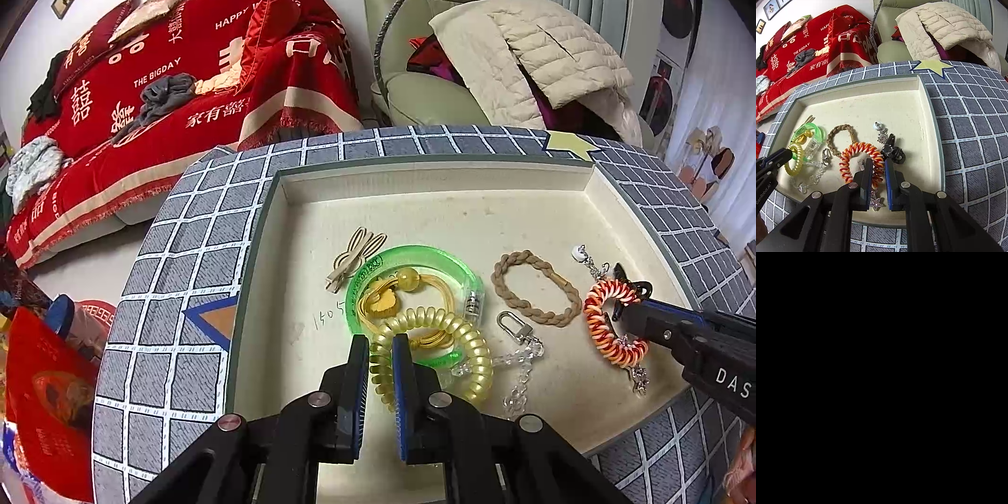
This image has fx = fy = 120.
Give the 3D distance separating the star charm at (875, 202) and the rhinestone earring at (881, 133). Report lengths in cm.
9.3

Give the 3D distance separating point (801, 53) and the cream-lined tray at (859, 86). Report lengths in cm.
134.8

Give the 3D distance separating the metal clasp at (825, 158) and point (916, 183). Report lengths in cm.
13.2

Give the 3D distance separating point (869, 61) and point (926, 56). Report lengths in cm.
43.2

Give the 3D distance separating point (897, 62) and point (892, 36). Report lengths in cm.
59.5

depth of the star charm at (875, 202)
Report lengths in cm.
11.4

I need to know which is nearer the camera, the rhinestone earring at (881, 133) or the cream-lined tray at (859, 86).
rhinestone earring

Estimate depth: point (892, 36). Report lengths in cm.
66.3

